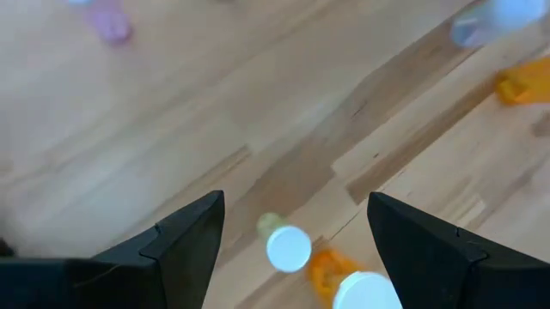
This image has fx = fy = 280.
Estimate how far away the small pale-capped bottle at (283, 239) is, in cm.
16.3
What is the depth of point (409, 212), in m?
0.086
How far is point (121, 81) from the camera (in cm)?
20.2
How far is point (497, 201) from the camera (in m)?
0.281
